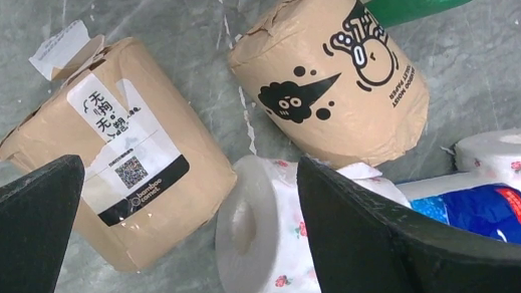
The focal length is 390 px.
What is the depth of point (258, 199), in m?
0.28
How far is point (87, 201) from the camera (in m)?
0.23
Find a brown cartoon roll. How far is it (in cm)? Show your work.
Position in the image: (319, 64)
Edges: (271, 9), (397, 156)
Size in the image = sqrt((397 - 271)**2 + (156 - 9)**2) = 194 px
True size ~ 14.0 cm
Depth = focal length * true size / size in the image = 390 * 14.0 / 194 = 28.1 cm
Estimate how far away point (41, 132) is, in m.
0.21
